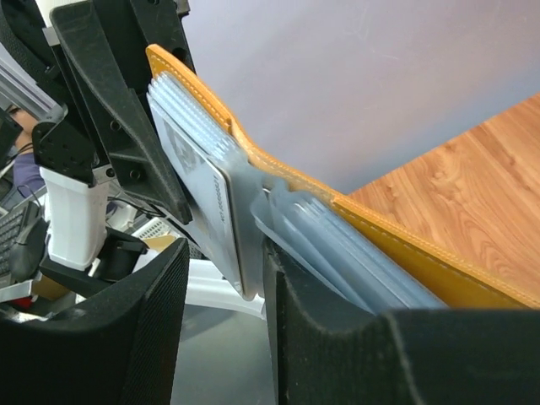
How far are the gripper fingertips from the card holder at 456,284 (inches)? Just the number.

3.3

